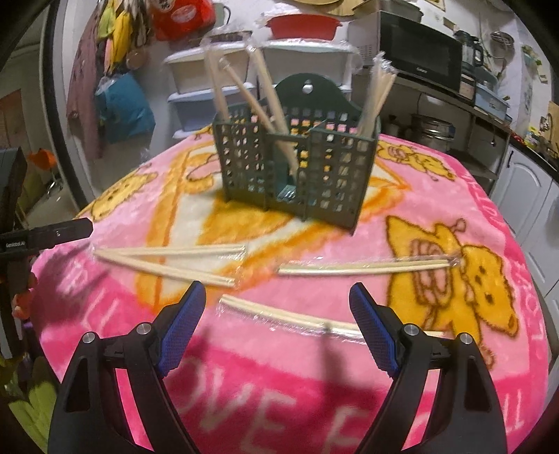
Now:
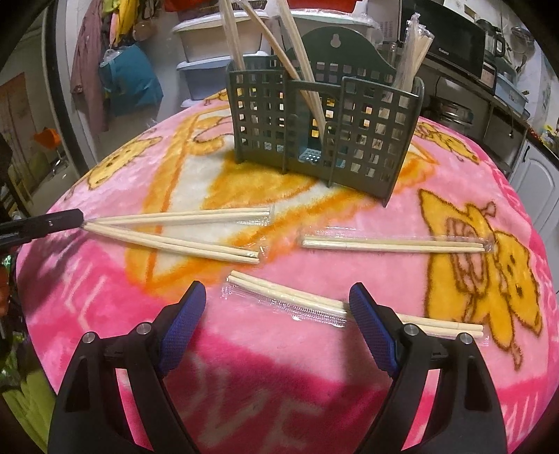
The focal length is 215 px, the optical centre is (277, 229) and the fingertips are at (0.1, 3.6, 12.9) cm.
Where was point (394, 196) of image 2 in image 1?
[362, 225]
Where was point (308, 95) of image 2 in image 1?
[281, 144]
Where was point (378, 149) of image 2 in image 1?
[343, 188]
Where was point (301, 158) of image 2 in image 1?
[279, 198]
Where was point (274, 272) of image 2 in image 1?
[256, 294]
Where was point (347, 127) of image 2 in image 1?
[315, 171]
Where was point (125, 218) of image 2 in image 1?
[131, 250]
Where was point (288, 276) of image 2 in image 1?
[267, 297]
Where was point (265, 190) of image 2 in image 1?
[249, 227]
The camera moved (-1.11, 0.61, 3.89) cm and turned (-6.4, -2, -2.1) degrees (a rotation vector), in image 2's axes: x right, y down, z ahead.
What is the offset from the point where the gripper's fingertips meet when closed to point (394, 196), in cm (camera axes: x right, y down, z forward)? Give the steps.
Same point in image 1: (362, 225)
Lens distortion: too large to triangulate
Depth ~ 19.2 cm
Right of the camera ~ 11.8 cm
Down from the camera ~ -3.3 cm
Offset = (right, down, depth) - fingertips = (11.8, -3.3, 19.2) - (0.1, 3.6, 12.9) = (11.7, -6.9, 6.3) cm
Between the fingers? no
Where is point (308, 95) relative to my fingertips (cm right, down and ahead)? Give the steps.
Same point in image 1: (281, 144)
Lens distortion: too large to triangulate
Depth ~ 15.3 cm
Right of the camera ~ 2.6 cm
Down from the camera ~ -11.3 cm
Offset = (right, down, depth) - fingertips = (2.6, -11.3, 15.3) - (0.1, 3.6, 12.9) = (2.5, -14.9, 2.4) cm
Between the fingers? no
